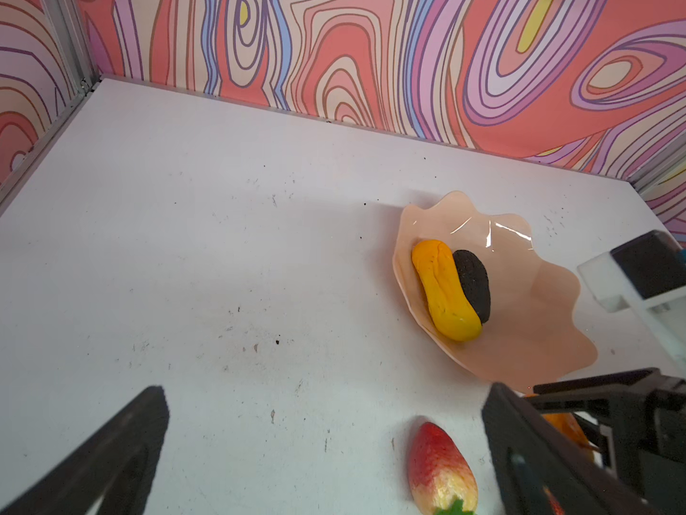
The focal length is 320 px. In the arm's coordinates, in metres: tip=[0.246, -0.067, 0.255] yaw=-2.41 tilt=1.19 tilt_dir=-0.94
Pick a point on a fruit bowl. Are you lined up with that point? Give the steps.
Fruit bowl: pixel (554, 339)
Where the gripper would land, going straight down: (248, 483)
Gap right in the image ≈ 0.342 m
Gap up in the image ≈ 0.126 m
Image right, in the arm's axes = (cos(yaw), sin(yaw)) = (cos(-2.41), sin(-2.41)) = (-0.744, -0.668)
Image up, in the arm's axes = (-sin(yaw), cos(yaw)) = (0.668, -0.744)
Move = gap right × image right + gap up × image up = 0.342 × (-0.744, -0.668) + 0.126 × (0.668, -0.744) = (-0.170, -0.322) m
New position = tip + move = (0.246, -0.067) + (-0.170, -0.322) = (0.076, -0.389) m
Length of the move = √((-0.170)² + (-0.322)²) = 0.364 m
Lined up (within 0.02 m)? 0.364 ≥ 0.02, so no
